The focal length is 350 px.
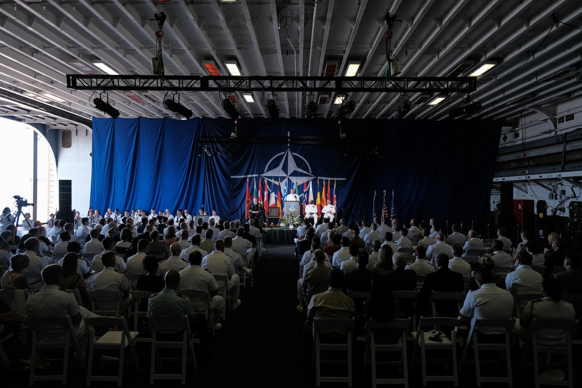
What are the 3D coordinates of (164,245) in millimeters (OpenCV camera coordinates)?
(-2702, 1106, 7480)

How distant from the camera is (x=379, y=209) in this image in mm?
17062

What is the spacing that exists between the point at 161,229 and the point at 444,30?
9.38 metres

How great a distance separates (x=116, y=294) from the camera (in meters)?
4.74

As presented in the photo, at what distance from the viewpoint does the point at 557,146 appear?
42.7 ft

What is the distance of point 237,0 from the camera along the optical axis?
660 cm

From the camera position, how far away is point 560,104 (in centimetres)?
1388

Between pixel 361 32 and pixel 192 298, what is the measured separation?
7.21 metres

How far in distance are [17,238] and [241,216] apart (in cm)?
919

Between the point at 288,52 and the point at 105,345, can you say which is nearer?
the point at 105,345

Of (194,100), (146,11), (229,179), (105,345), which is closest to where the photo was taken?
(105,345)

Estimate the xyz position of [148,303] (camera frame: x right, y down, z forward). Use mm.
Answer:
(-1636, 1258, 4027)

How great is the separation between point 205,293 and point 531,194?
1799 cm

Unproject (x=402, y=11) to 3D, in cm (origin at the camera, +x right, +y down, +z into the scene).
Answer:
(238, -391, 749)

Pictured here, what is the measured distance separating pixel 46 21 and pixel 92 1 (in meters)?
1.44

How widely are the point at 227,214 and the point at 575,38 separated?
13749 millimetres

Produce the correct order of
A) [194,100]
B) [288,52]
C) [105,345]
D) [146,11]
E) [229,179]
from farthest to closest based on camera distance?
[229,179], [194,100], [288,52], [146,11], [105,345]

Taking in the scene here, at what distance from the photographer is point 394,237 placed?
9875 millimetres

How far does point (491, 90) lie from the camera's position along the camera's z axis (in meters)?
12.4

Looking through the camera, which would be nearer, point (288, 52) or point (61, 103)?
point (288, 52)

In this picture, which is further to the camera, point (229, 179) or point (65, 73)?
point (229, 179)

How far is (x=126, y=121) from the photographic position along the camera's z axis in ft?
56.2

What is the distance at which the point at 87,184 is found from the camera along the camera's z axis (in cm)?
2017
